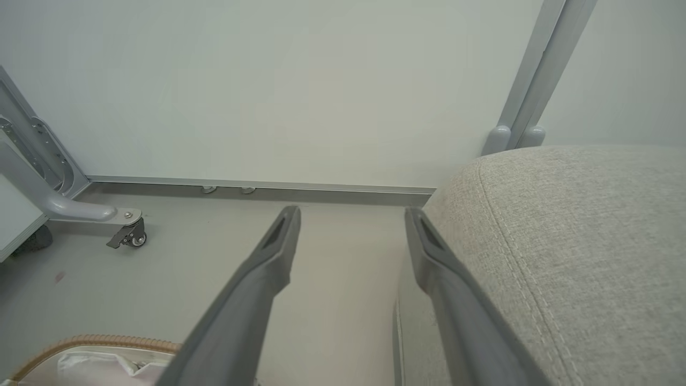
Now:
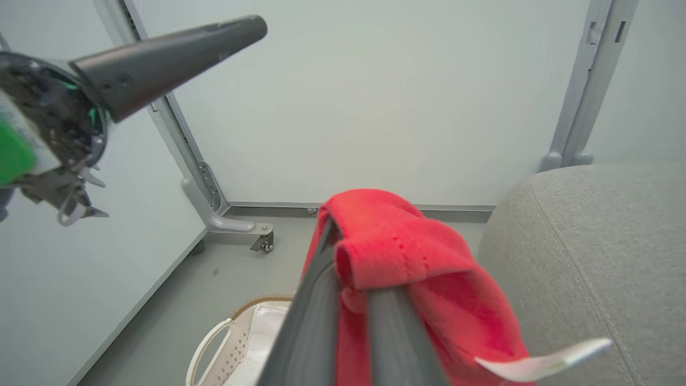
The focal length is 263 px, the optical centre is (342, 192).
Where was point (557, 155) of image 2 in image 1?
[506, 130]
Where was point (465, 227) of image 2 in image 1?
[391, 212]
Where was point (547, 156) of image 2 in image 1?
[495, 131]
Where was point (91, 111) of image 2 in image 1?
out of view
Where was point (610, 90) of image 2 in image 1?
[577, 51]
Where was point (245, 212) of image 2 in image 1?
[117, 189]
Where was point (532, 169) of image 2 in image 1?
[476, 146]
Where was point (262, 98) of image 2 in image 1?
[103, 19]
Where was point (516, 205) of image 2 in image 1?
[457, 207]
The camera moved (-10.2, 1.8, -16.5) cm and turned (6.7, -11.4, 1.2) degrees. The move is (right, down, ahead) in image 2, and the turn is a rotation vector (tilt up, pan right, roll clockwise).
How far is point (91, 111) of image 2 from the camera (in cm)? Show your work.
In image 1: out of view, so can't triangulate
Estimated depth: about 10.9 cm
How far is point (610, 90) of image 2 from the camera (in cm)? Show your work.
In image 1: (577, 51)
Lens distortion: too large to triangulate
Estimated depth: about 50.2 cm
